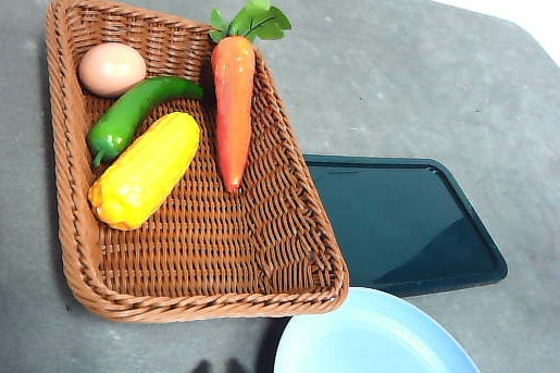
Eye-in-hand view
To close the gap between the carrot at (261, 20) and the egg at (111, 67) by moving only the egg at (111, 67), which way should the arm slide it in the image, left or right?
Right
Would moving the gripper leftward in the image take it from the carrot toward the yellow corn?
Yes
Is a left pan the correct fix for the green pepper at (111, 134) being off-centre?
Yes
Scanning this photo from bottom to top, which of the egg at (111, 67) or the yellow corn do you reach last?
The egg
